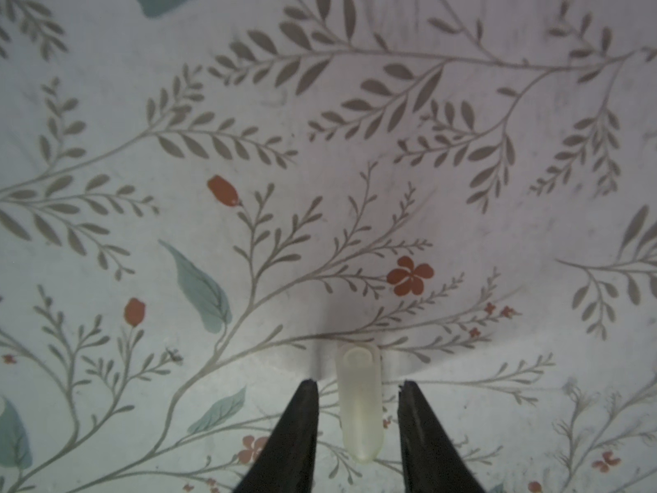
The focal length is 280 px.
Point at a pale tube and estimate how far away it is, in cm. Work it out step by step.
Position in the image: (357, 360)
Opposite edges: (356, 342), (366, 462)
Apparent size = √((366 - 356)² + (462 - 342)²) = 120 px
Actual size ≈ 4.2 cm
Distance from the camera = focal length · actual size / apparent size = 280 · 4.2 / 120 = 9.8 cm
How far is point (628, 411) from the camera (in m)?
0.12
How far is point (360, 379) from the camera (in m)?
0.10
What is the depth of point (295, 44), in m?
0.07
